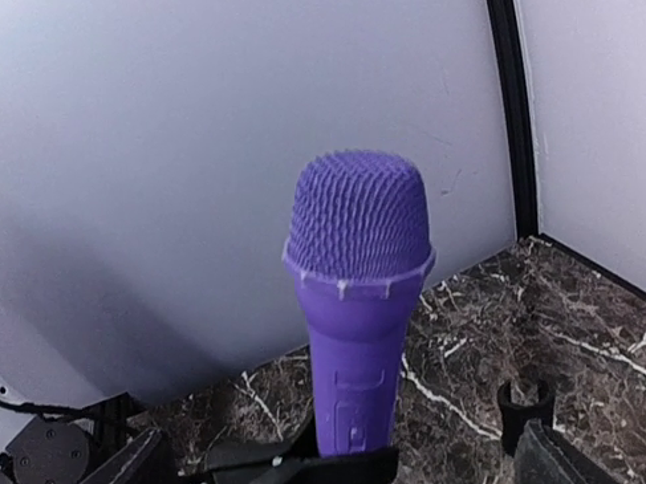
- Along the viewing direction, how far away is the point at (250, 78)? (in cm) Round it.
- 53 cm.
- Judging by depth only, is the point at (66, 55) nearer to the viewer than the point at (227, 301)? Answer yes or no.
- Yes.
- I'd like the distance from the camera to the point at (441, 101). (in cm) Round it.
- 62 cm.
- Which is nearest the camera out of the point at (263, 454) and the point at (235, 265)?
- The point at (263, 454).
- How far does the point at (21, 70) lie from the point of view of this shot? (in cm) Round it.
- 43 cm.
